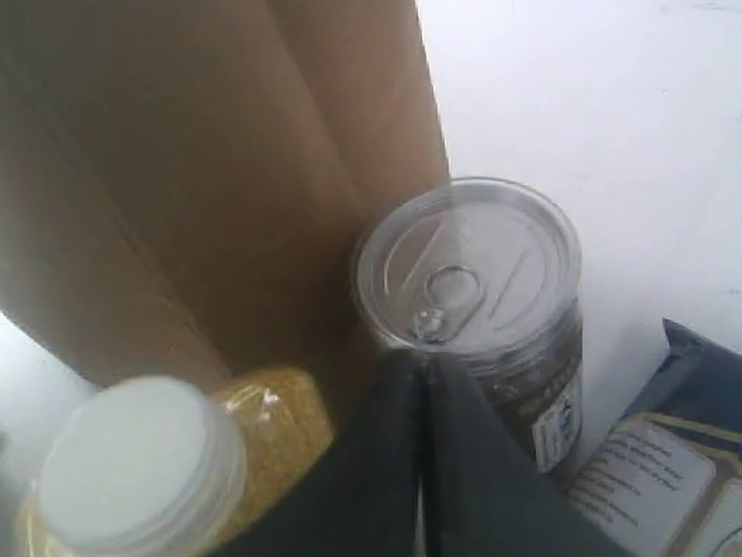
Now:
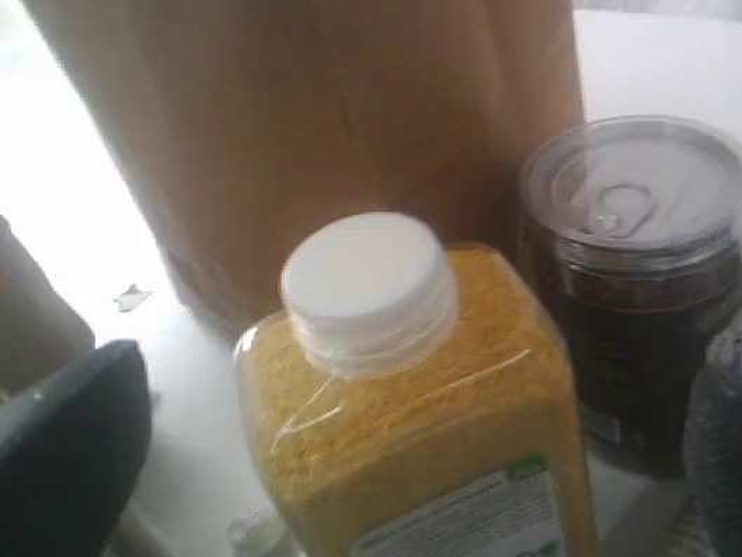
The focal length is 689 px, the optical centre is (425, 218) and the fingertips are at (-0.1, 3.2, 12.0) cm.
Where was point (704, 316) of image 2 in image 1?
[529, 403]
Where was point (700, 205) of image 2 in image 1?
[527, 297]
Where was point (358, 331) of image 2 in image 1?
[116, 549]
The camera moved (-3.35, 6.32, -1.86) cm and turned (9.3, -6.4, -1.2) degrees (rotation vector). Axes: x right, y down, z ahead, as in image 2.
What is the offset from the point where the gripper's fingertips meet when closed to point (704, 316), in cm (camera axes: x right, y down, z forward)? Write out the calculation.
Same point in image 1: (529, 403)
Lens distortion: small
Corrected for the turn = (529, 403) rotated by (-9.3, 6.4, 1.2) degrees = (613, 539)
Disparity in y = 539 - 316 = 223 px
Pixels from centre = 539 - 218 = 321 px
Depth = (focal length × move down - pixels from centre × move ahead) / disparity = (689 × 6.32 - 321 × (-1.86)) / 223 = (4354.48 - (-597.06)) / 223 = 4951.54 / 223 = 22.2 cm
Right of the camera = (x - centre x) × depth / focal length = (704 - 425) × 22.2 / 689 = 9.0 cm
Down from the camera = (y - centre y) × depth / focal length = (316 - 218) × 22.2 / 689 = 3.2 cm
Offset = (right, down, depth) - fingertips = (9.0, 3.2, 22.2) - (-0.1, 3.2, 12.0) = (9.1, 0.0, 10.2) cm
Between the fingers? no
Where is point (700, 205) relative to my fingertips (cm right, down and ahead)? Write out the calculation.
Same point in image 1: (527, 297)
Lens distortion: small
Corrected for the turn = (527, 297) rotated by (-9.3, 6.4, 1.2) degrees = (609, 420)
Disparity in y = 420 - 205 = 215 px
Pixels from centre = 420 - 218 = 202 px
Depth = (focal length × move down - pixels from centre × move ahead) / disparity = (689 × 6.32 - 202 × (-1.86)) / 215 = (4354.48 - (-375.72)) / 215 = 4730.2 / 215 = 22.0 cm
Right of the camera = (x - centre x) × depth / focal length = (700 - 425) × 22.0 / 689 = 8.8 cm
Down from the camera = (y - centre y) × depth / focal length = (205 - 218) × 22.0 / 689 = -0.4 cm
Offset = (right, down, depth) - fingertips = (8.8, -0.4, 22.0) - (-0.1, 3.2, 12.0) = (8.9, -3.6, 10.0) cm
Between the fingers? no
